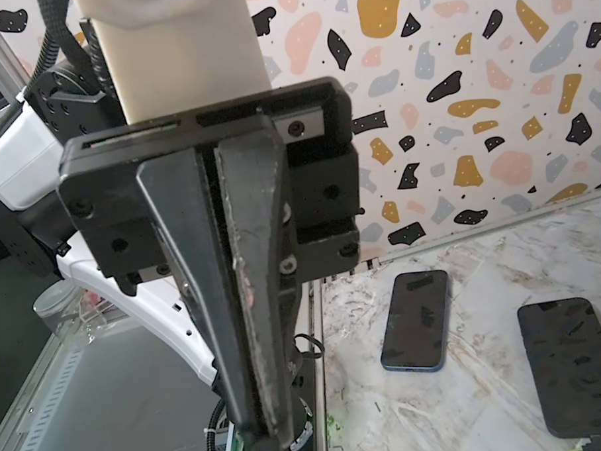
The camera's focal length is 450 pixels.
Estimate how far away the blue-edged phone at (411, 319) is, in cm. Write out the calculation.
Actual span ≈ 7.0 cm
Edge pixels: (388, 318), (446, 322)
Span in pixels = sqrt((446 - 388)^2 + (322 - 318)^2) = 58 px
Depth = focal length * actual span / span in pixels = 450 * 7.0 / 58 = 54.3 cm
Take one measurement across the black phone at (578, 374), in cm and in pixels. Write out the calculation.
Actual span ≈ 13.9 cm
Edge pixels: (559, 300), (595, 434)
Span in pixels = sqrt((595 - 559)^2 + (434 - 300)^2) = 139 px
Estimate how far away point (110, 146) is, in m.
0.146
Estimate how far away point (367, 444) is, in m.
0.475
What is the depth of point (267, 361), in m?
0.105
